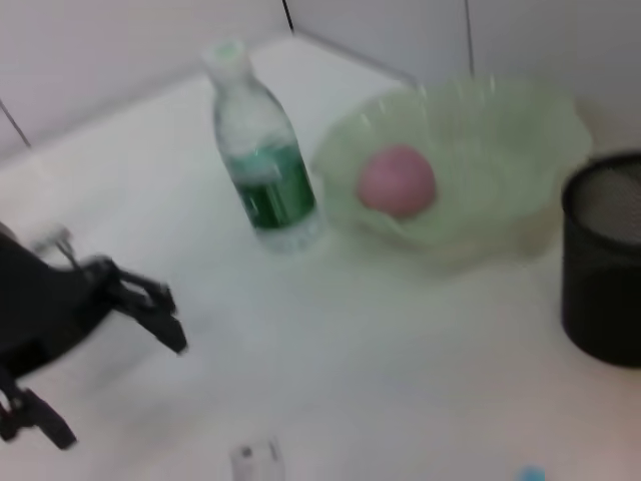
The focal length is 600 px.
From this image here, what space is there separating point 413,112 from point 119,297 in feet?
1.051

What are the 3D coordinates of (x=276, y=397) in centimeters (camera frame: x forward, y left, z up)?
(40.6, 3.4, -10.4)

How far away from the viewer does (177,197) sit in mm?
628

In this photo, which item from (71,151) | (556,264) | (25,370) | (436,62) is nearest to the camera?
(25,370)

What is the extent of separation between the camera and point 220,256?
0.536m

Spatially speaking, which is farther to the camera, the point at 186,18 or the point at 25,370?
the point at 186,18

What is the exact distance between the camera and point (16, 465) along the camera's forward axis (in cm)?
41.7

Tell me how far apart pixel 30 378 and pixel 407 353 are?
0.296m

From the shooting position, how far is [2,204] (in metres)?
0.705

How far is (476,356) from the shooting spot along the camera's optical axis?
1.286 ft

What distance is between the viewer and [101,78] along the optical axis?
809 millimetres

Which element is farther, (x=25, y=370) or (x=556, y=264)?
(x=556, y=264)

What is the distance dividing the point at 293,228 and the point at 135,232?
0.632 feet

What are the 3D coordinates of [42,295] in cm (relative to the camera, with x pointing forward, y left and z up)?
(33.9, 15.8, -2.9)

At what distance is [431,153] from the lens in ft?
1.833

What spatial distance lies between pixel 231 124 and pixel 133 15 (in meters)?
0.451

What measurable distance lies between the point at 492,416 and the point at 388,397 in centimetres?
6.4

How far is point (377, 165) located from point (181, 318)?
20.0 cm

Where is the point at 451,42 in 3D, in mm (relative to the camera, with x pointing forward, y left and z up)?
(591, -120, 193)

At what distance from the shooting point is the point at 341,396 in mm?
394

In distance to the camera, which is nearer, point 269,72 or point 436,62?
point 436,62

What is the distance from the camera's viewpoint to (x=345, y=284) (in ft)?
1.546

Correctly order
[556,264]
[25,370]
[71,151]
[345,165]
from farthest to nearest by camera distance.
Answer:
[71,151] > [345,165] > [556,264] > [25,370]
